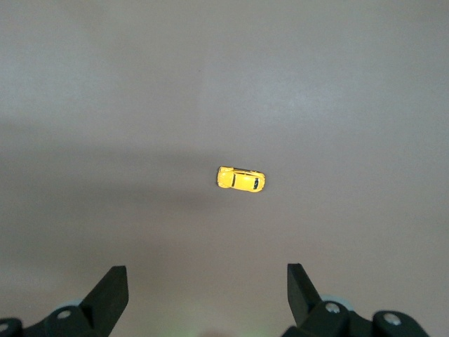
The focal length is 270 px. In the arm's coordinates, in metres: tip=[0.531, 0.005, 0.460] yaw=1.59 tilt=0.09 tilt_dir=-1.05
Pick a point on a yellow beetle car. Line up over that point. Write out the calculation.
Yellow beetle car: at (240, 179)
Where the gripper would land: (235, 163)
Offset right in the picture ≈ 0.014 m
Offset up in the picture ≈ -0.028 m
Picture right, in the arm's axes = (cos(yaw), sin(yaw)) = (cos(1.59), sin(1.59)) = (-0.019, 1.000)
Picture up, in the arm's axes = (-sin(yaw), cos(yaw)) = (-1.000, -0.019)
Move = offset right * picture right + offset up * picture up = 0.014 * (-0.019, 1.000) + (-0.028) * (-1.000, -0.019) = (0.028, 0.015) m
Goal = tip + move = (0.531, 0.005) + (0.028, 0.015) = (0.559, 0.020) m
Length of the move = sqrt(0.028^2 + 0.015^2) = 0.032 m
Already lined up (within 0.02 m)? 0.032 >= 0.02, so no
